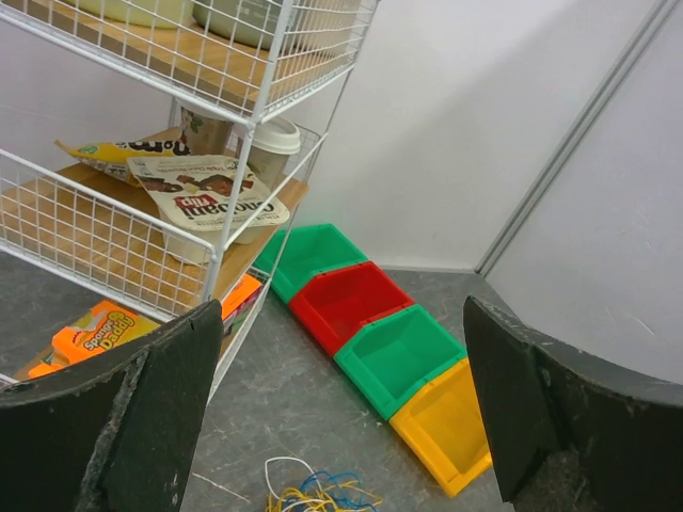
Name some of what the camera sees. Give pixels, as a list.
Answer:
- cables (315, 492)

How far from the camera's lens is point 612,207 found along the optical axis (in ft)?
2.81

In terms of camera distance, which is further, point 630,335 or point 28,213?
point 630,335

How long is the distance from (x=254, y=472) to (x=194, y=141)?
36.8 cm

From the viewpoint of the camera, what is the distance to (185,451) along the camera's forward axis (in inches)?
4.49

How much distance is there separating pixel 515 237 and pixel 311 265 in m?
0.55

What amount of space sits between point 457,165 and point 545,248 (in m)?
0.31

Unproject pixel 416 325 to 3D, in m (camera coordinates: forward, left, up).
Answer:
(0.718, -0.117, -0.118)

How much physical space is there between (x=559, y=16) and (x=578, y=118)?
9.84 inches

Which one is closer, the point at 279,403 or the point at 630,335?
the point at 279,403

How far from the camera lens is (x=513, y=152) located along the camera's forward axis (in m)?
0.90

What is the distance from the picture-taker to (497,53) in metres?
0.73

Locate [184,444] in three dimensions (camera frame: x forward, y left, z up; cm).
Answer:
(11.4, 4.5, -5.1)

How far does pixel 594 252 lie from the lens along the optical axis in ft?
2.89

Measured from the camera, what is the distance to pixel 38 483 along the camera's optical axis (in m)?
0.06

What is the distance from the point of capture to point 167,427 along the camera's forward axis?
0.338 ft

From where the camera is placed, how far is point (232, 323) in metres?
0.53

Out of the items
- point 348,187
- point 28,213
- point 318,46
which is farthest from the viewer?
point 348,187
